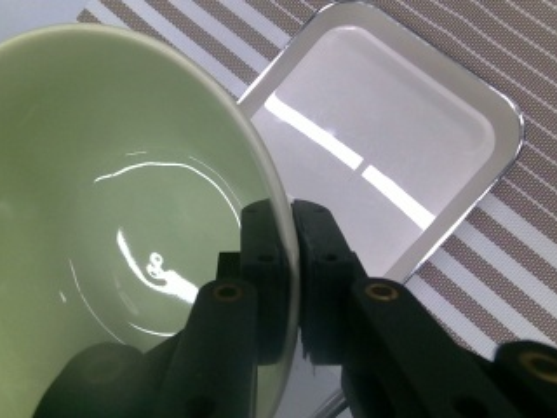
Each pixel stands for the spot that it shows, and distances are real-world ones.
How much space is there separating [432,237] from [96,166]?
19.7cm

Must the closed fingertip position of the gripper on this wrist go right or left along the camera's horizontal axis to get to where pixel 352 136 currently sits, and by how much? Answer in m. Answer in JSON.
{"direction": "right", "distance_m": 0.048}

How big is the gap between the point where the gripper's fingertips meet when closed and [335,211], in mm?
143

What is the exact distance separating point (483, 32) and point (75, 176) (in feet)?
0.84

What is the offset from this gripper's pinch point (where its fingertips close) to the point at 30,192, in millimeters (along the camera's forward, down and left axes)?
(18, -12, 90)

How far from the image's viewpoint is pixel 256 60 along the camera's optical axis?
26.5 cm

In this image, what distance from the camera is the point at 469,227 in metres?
0.24

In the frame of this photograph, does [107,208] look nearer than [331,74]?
Yes

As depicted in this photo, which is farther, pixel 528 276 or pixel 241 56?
pixel 241 56

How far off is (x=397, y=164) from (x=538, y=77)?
10.0 centimetres

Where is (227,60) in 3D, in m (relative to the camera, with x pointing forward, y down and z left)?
(0.267, -0.106, 0.037)

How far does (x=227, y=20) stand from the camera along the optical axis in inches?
10.60

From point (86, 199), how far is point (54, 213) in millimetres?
13

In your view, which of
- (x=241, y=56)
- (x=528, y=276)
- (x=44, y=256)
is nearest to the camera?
(x=44, y=256)

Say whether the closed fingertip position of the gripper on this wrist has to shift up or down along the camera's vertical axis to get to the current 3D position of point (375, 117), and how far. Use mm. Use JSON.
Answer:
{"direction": "up", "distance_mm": 66}

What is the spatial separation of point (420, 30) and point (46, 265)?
0.26 metres

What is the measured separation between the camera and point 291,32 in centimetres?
26.4

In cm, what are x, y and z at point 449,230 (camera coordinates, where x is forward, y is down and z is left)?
(24.1, 1.3, -10.5)

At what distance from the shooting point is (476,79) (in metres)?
0.24

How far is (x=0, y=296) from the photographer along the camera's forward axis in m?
0.13

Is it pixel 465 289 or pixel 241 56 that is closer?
pixel 465 289

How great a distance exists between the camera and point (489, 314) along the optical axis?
0.24 meters

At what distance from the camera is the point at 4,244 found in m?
0.13

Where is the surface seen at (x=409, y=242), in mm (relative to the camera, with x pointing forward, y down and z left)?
(244, 21, -82)

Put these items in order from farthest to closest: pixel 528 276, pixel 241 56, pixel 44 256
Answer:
1. pixel 241 56
2. pixel 528 276
3. pixel 44 256

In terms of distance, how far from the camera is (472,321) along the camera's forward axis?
0.24m

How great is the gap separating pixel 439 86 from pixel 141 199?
0.20 metres
